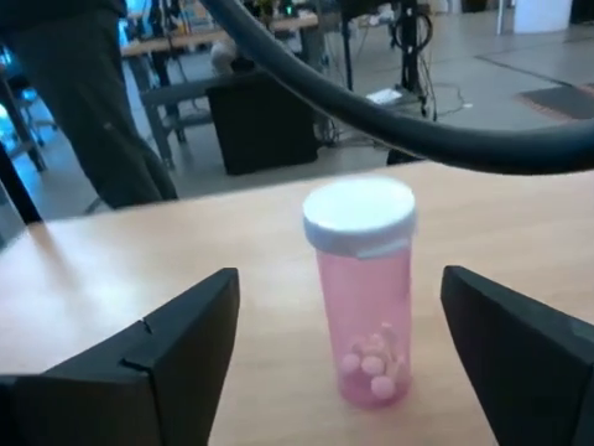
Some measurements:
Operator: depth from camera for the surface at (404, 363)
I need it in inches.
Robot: Maybe 4.4in.
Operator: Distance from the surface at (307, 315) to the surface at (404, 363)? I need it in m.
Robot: Around 0.048m, point to point.
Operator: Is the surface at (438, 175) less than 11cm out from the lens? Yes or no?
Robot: no
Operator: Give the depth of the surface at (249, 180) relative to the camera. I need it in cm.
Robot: About 244.3cm from the camera.
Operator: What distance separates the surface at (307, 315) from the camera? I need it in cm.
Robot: Roughly 15.2cm from the viewpoint.
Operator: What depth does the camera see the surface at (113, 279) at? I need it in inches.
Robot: Estimated at 7.6in.
